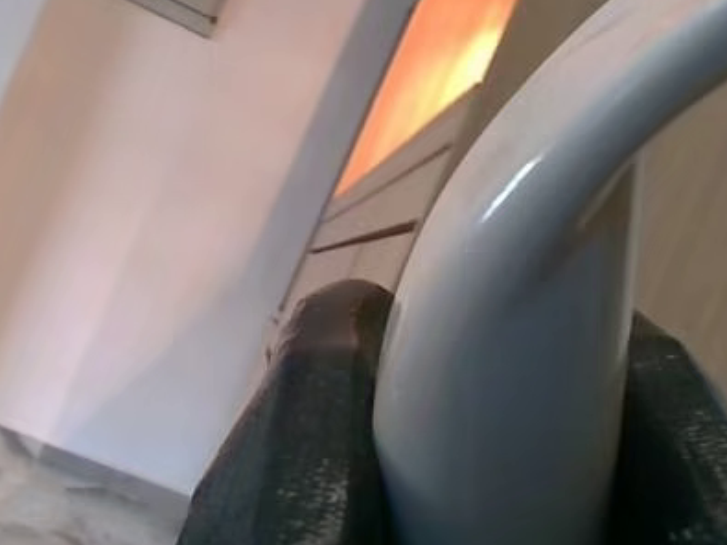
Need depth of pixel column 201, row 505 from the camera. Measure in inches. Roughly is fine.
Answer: Maybe 2 inches.
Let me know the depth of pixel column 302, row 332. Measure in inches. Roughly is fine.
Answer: It's roughly 3 inches from the lens.
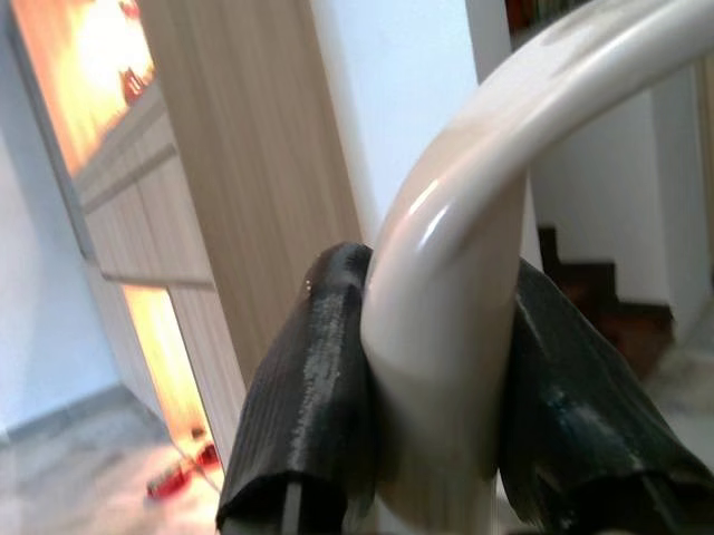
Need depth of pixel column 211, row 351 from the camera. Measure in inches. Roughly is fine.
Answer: Maybe 46 inches.
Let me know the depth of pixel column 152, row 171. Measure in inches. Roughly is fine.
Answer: It's roughly 44 inches from the lens.
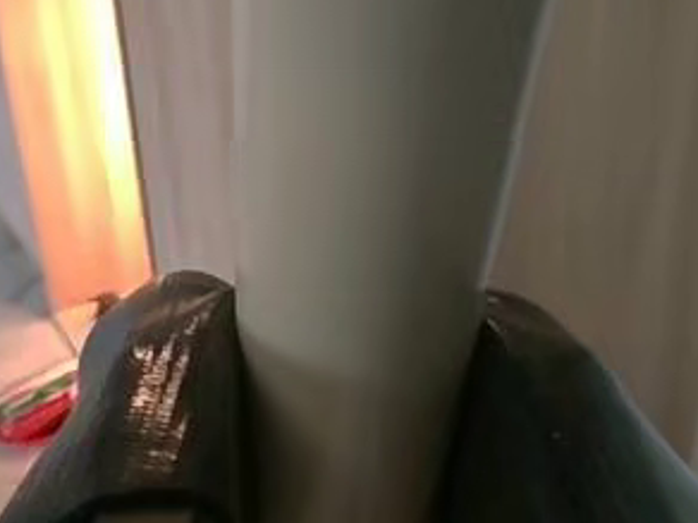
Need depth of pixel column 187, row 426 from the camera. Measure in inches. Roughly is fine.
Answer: Maybe 3 inches.
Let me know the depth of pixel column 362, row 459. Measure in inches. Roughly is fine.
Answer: It's roughly 3 inches from the lens.
